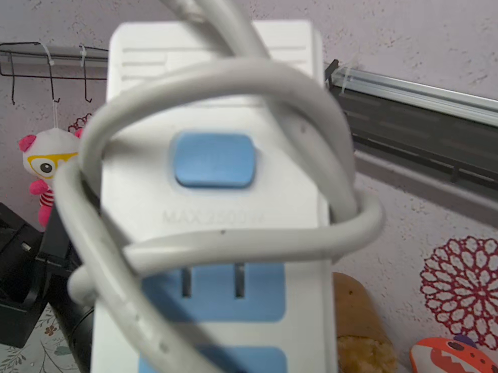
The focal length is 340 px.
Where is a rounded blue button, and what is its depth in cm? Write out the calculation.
Location: (214, 161)
Opposite edges: (171, 159), (255, 162)
Apparent size = √((255 - 171)² + (162 - 159)²) = 84 px
True size ≈ 2.0 cm
Distance = focal length × true size / apparent size = 340 × 2.0 / 84 = 8.1 cm
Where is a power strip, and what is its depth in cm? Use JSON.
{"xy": [219, 221], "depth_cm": 8.0}
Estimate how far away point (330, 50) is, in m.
0.62
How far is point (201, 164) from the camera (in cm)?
8.1
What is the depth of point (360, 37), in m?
0.58
